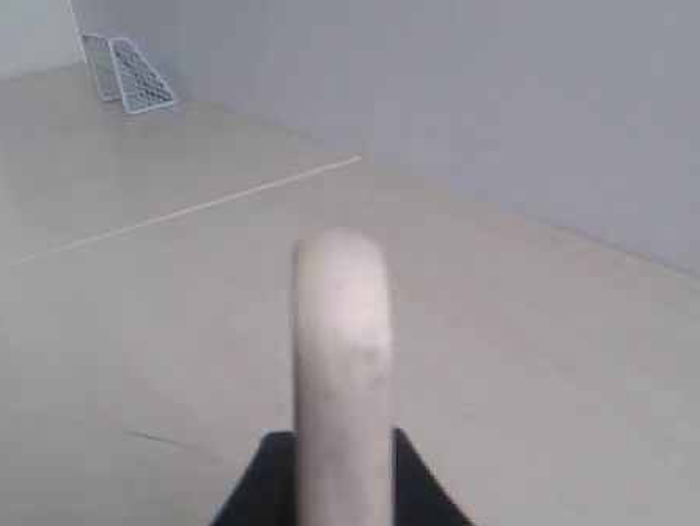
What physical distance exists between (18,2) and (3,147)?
0.926 metres

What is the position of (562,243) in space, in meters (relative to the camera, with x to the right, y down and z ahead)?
(0.161, -0.015, 0.598)

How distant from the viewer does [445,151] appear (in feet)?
2.391

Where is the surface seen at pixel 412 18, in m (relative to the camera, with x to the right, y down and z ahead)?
(0.056, -0.221, 0.708)

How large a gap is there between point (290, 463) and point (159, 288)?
0.538 meters

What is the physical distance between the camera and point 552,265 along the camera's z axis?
22.33 inches

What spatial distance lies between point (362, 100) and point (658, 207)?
38.0 centimetres

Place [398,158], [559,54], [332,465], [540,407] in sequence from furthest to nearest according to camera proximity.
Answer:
[398,158], [559,54], [540,407], [332,465]

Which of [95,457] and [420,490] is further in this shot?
[95,457]

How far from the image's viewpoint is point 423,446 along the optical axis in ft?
1.311

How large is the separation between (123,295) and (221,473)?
0.861 feet

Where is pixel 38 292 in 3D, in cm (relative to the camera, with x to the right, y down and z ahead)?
(-26.4, 2.5, 65.2)

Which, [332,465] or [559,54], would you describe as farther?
[559,54]

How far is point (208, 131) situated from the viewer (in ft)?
3.592

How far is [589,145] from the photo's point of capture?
570 millimetres

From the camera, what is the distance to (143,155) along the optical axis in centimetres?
102.8

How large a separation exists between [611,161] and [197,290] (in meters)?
0.323

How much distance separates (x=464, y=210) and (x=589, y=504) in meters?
0.373

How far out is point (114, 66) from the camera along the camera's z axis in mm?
1304

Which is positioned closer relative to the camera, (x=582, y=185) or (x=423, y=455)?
(x=423, y=455)

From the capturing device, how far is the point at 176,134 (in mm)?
1102

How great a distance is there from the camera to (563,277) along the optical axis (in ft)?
1.796

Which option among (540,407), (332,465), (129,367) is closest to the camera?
(332,465)
